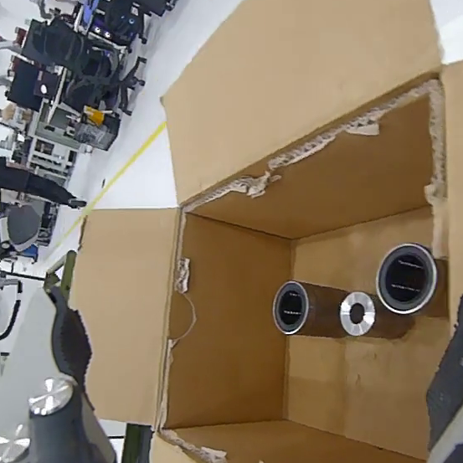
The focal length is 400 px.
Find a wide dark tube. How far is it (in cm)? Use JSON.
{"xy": [413, 280], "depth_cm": 29.0}
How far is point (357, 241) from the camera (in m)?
0.423
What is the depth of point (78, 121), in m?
4.375
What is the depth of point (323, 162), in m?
0.289
